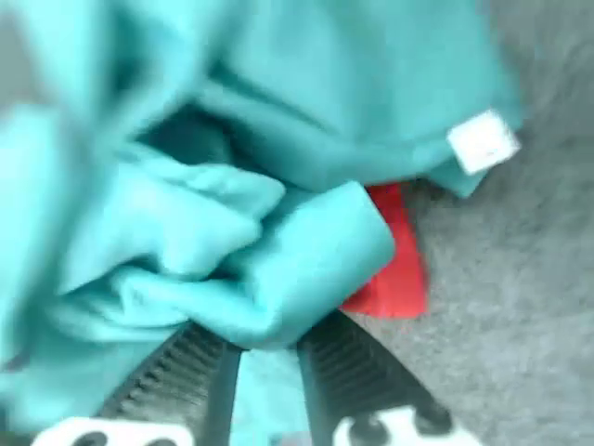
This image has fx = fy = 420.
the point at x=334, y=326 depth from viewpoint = 11.4 centimeters
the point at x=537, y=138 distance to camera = 14.4 centimeters
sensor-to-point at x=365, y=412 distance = 8.0 centimeters
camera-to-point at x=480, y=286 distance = 16.1 centimeters
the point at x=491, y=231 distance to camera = 15.6 centimeters
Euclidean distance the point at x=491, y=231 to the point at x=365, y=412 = 10.1 centimeters
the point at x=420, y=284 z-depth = 15.8 centimeters
